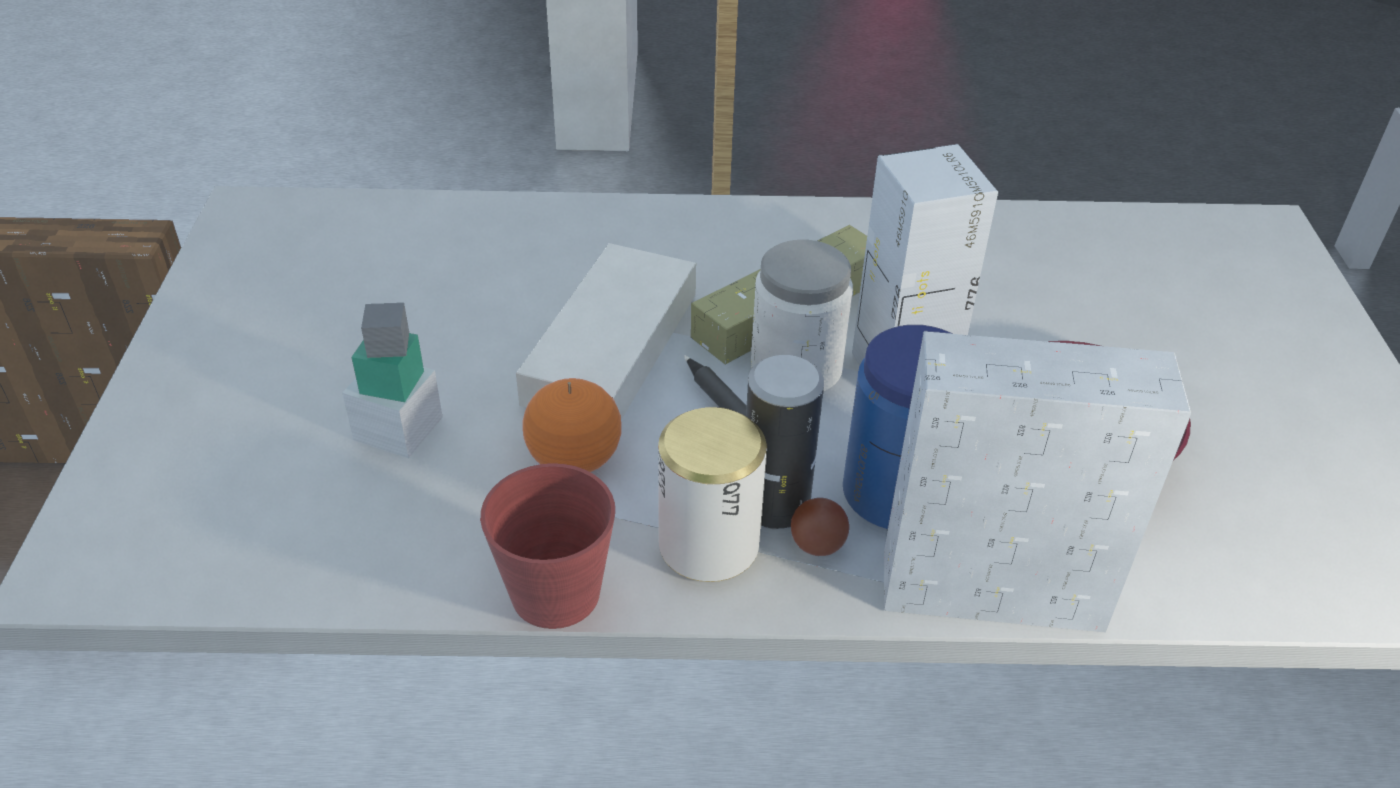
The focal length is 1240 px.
The block @ (389, 372) is at a depth of 0.94 m.
The segment joining the spot at (1102, 602) and the ball @ (820, 526) has a length of 0.20 m.
The can @ (710, 493) appears at a camera distance of 0.83 m.
The estimated depth of the ball @ (820, 526) from the camera is 0.89 m.
Between the spot at (1102, 602) and the spot at (1295, 700), the greater distance from the camera belongs to the spot at (1295, 700).
